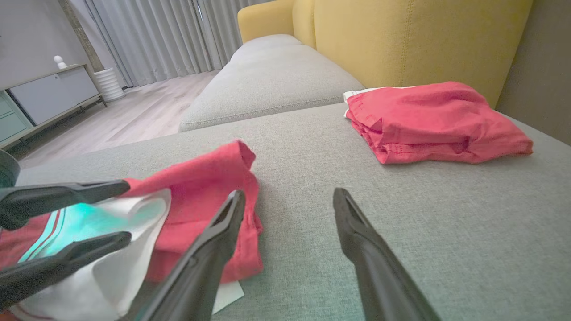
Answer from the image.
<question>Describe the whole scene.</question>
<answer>Dark gripper fingers reach over a grey seat where red fabric items are lying, one of them folded and another bunched up with white fabric. A yellow backrest rises behind the seat. Further back there are a light wooden floor, a low cabinet and grey curtains.</answer>
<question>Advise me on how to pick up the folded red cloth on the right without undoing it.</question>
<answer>Support it from underneath and keep it level.</answer>
<question>I want to know how far the surface at (342,157) is from the camera.</question>
<answer>~25.3 centimetres</answer>
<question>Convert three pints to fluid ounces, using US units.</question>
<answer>Three US pints are 48 US fluid ounces.</answer>
<question>Please tell me the depth of the yellow backrest at (401,40) as seen from the camera.</question>
<answer>~48.1 centimetres</answer>
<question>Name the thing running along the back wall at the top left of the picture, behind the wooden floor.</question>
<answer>It is a long grey curtain hanging in folds.</answer>
